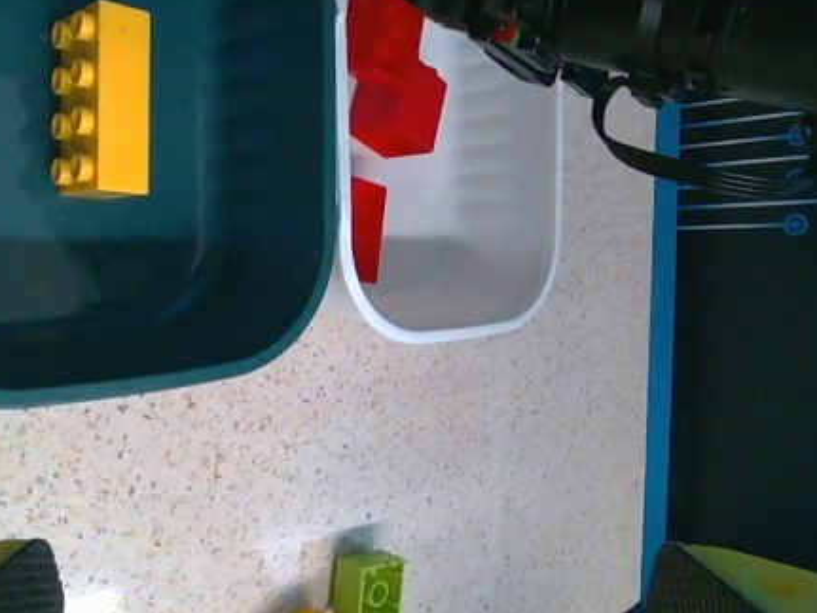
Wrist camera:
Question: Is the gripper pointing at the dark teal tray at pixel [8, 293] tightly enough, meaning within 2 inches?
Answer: no

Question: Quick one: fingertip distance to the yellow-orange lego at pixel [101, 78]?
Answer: around 206 millimeters

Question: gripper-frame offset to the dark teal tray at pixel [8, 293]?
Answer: 122 millimeters to the left, 39 millimeters down and 163 millimeters forward

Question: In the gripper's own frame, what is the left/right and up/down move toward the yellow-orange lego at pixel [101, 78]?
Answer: 86 millimeters to the left and 30 millimeters up

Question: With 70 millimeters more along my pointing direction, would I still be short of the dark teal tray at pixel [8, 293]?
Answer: yes

